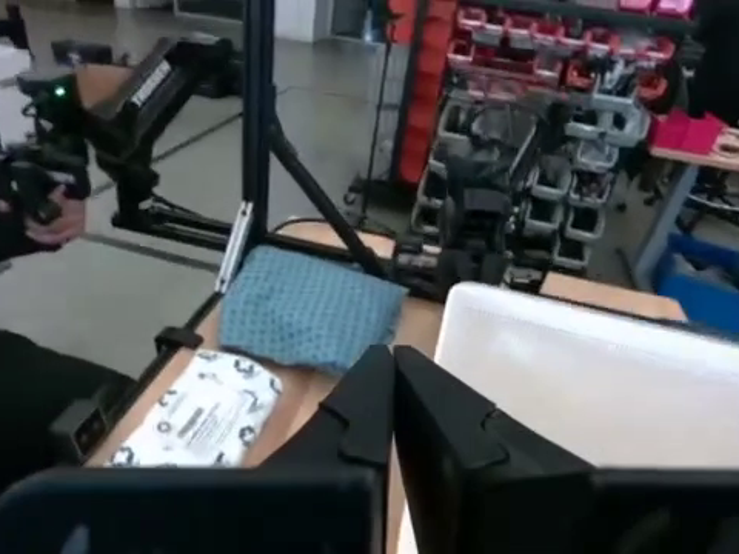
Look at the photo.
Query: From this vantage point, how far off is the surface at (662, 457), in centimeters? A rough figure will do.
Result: The depth is 49 cm.
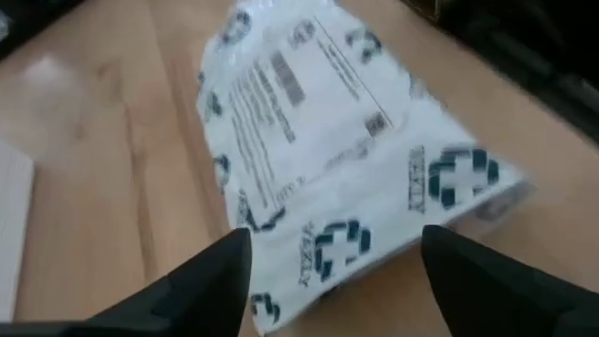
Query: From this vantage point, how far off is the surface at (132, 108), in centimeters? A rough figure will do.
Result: The depth is 35 cm.
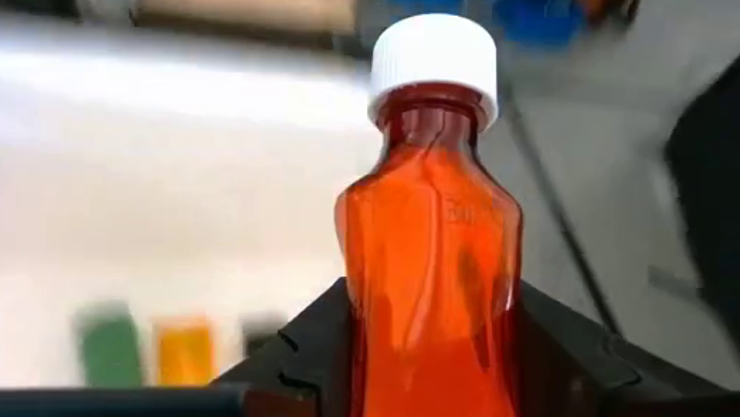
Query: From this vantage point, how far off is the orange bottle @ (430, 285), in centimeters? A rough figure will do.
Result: The depth is 8 cm.
